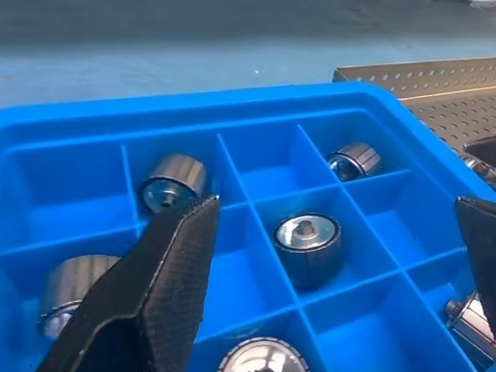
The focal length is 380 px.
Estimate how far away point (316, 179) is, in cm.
21.4
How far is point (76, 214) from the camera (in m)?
0.189
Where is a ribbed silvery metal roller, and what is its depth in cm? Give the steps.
Position in the image: (264, 368)
Opposite edges: (219, 367), (308, 367)
Size in the image = 308 - 219 = 89 px
Actual size ≈ 3.1 cm
Depth = focal length * actual size / size in the image = 380 * 3.1 / 89 = 13.2 cm
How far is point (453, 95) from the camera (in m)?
0.384
